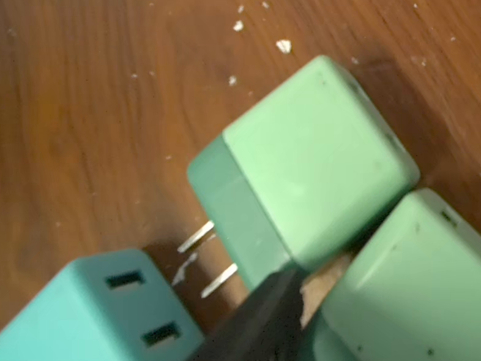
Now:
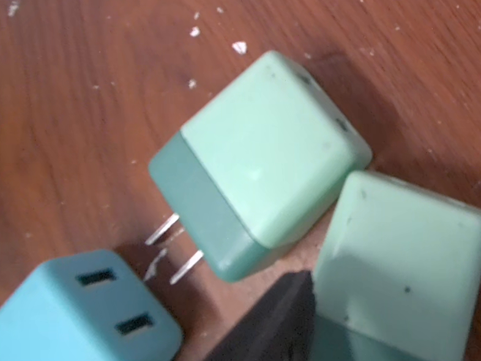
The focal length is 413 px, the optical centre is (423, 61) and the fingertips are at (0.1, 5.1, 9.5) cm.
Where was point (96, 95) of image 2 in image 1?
[135, 84]
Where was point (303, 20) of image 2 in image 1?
[351, 22]
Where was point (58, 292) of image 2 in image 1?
[85, 295]
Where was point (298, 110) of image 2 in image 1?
[349, 123]
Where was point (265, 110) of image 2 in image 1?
[313, 120]
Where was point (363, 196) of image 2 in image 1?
[416, 229]
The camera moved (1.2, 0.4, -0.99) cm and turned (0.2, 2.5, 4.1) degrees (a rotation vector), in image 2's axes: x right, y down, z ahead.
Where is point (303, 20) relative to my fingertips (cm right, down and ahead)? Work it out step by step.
Same point in image 1: (351, 22)
Lens distortion: small
Without the rotation = (351, 22) rotated by (-0.2, -2.5, -4.1) degrees = (330, 29)
Disparity in x = 330 - 303 = 27 px
Pixels from centre = 330 - 423 = -93 px
Depth = (focal length · move right - pixels from centre · move ahead) / disparity = (413 · 1.2 - (-93) · (-0.99)) / 27 = (495.6 - 92.07) / 27 = 403.53 / 27 = 14.9 cm
Right of the camera = (x - centre x) · depth / focal length = (303 - 423) · 14.9 / 413 = -4.3 cm
Down from the camera = (y - centre y) · depth / focal length = (20 - 61) · 14.9 / 413 = -1.5 cm
From the fingertips = (right, down, depth) - fingertips = (-4.3, -1.5, 14.9) - (0.1, 5.1, 9.5) = (-4.4, -6.6, 5.4) cm
Is that point where the fingertips would close? no
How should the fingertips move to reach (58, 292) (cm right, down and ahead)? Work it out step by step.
Same point in image 1: (85, 295)
Lens distortion: small
Without the rotation = (85, 295) rotated by (-0.2, -2.5, -4.1) degrees = (72, 331)
Disparity in y = 331 - 292 = 39 px
Pixels from centre = 331 - 61 = 270 px
Depth = (focal length · move down - pixels from centre · move ahead) / disparity = (413 · 0.4 - 270 · (-0.99)) / 39 = (165.2 - (-267.3)) / 39 = 432.5 / 39 = 11.1 cm
Right of the camera ≈ -9.9 cm
Down from the camera ≈ 5.8 cm
From the fingertips = (right, down, depth) - fingertips = (-9.9, 5.8, 11.1) - (0.1, 5.1, 9.5) = (-10.0, 0.7, 1.6) cm
Is that point where the fingertips would close? no
